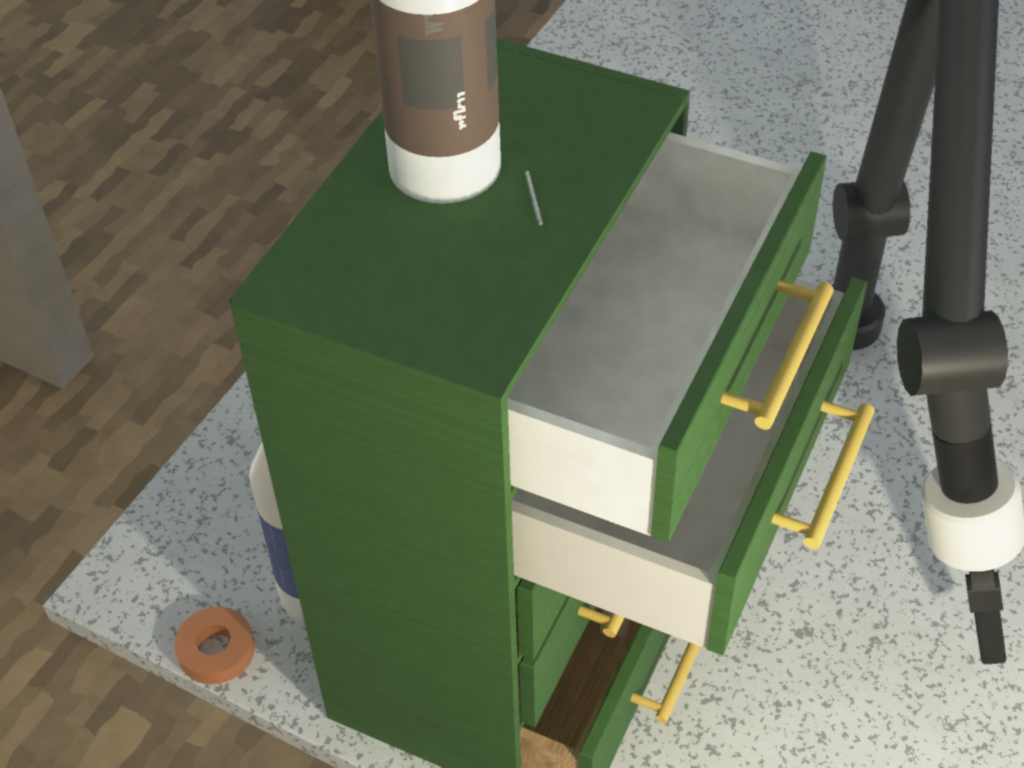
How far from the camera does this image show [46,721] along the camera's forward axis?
2161mm

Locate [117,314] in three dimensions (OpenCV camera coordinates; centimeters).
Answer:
(-69.7, -12.3, 268.0)

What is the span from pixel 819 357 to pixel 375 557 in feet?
1.14

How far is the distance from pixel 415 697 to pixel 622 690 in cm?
17.1

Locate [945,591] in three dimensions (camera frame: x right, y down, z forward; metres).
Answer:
(0.408, 0.195, 1.428)

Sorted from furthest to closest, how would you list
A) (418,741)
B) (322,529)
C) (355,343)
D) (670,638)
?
(670,638), (418,741), (322,529), (355,343)

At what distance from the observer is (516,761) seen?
49.12 inches

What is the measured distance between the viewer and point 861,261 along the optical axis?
1544 millimetres

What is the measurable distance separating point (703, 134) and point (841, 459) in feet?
2.89

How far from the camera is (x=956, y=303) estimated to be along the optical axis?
1.08 metres

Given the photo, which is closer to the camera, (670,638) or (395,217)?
(395,217)

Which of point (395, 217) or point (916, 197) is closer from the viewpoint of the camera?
point (395, 217)

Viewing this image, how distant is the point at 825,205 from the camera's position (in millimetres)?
1776

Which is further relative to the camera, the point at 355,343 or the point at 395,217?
the point at 395,217

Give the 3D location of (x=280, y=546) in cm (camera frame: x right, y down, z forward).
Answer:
(-20.3, 14.3, 133.0)

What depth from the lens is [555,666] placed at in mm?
1215

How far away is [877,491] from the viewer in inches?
59.25

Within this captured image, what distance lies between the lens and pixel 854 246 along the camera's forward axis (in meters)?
1.53

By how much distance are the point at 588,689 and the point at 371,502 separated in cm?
39.8

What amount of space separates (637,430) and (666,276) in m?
0.15

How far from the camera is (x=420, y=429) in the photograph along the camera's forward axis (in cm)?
95.5

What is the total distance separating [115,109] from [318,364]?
7.445 ft

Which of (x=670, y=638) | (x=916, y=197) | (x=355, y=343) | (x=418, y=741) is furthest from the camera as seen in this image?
(x=916, y=197)
